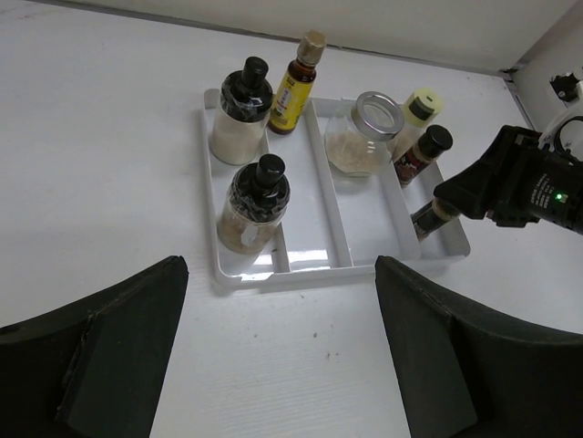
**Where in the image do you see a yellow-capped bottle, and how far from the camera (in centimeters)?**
(417, 112), 48.7 cm

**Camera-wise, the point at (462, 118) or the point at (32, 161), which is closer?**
the point at (32, 161)

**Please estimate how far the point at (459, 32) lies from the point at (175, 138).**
approximately 60.4 cm

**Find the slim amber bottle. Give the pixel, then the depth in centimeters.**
(293, 82), 44.0 cm

